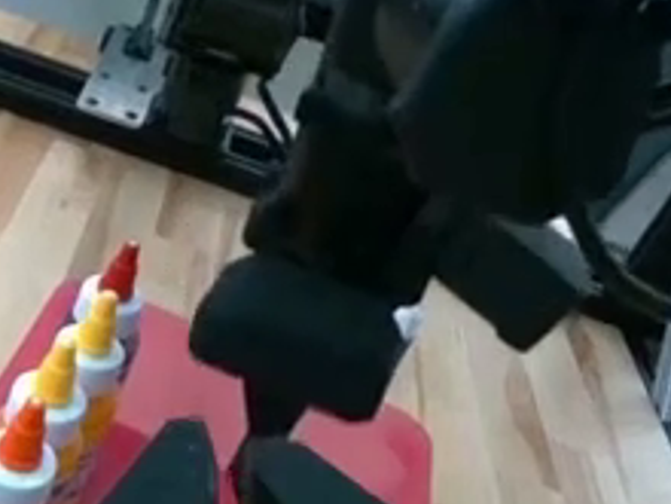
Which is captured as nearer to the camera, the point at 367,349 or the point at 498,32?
the point at 498,32

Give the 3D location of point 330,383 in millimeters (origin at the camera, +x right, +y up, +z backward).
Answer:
(-2, -39, -297)

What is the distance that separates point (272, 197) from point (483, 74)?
125 mm

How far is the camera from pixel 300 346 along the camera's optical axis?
0.29 m

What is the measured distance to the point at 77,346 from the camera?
1.161 ft

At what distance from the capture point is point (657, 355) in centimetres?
77.0

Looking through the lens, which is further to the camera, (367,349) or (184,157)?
(184,157)

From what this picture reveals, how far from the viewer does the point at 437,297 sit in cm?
72.4

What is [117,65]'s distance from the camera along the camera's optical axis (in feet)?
2.51

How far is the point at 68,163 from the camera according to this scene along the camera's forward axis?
669mm

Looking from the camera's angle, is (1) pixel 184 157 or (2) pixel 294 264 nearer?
(2) pixel 294 264

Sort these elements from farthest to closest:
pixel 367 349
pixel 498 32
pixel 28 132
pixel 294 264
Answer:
1. pixel 28 132
2. pixel 294 264
3. pixel 367 349
4. pixel 498 32

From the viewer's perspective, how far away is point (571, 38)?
25.1cm

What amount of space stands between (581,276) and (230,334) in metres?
0.13

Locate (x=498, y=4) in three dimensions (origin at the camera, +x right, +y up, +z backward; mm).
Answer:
(36, 57, -244)

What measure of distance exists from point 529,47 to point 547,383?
46.7 cm

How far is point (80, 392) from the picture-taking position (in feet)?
1.10

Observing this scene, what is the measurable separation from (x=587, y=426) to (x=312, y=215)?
0.38m

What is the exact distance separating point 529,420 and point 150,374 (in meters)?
0.25

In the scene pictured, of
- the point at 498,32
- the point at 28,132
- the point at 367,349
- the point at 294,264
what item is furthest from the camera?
the point at 28,132

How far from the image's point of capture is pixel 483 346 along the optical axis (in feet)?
2.28

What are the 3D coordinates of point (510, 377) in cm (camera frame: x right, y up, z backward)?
(11.1, -8.3, -67.5)

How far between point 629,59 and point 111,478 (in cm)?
29.5
